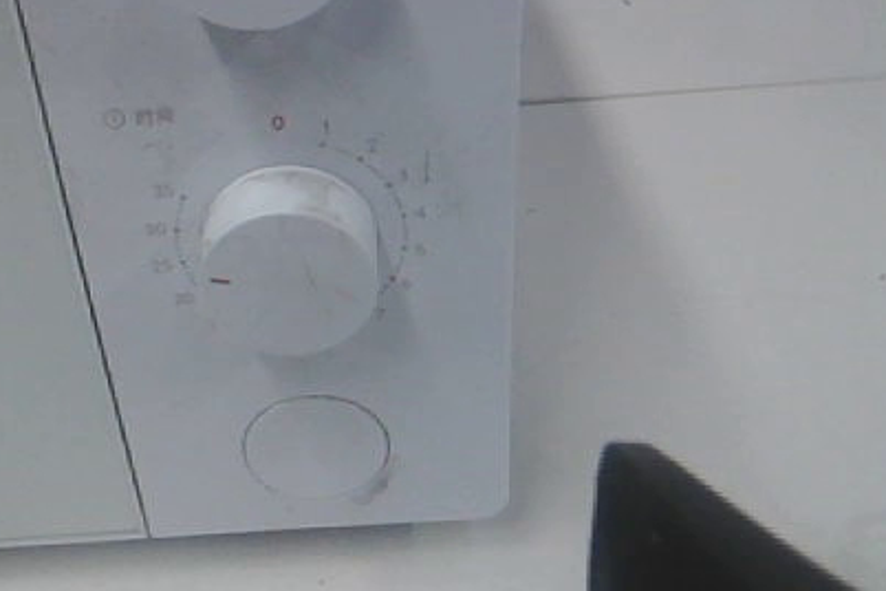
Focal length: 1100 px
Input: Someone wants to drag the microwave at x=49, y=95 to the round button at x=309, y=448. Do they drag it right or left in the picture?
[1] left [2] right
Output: 2
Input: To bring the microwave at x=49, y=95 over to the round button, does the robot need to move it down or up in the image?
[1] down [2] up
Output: 1
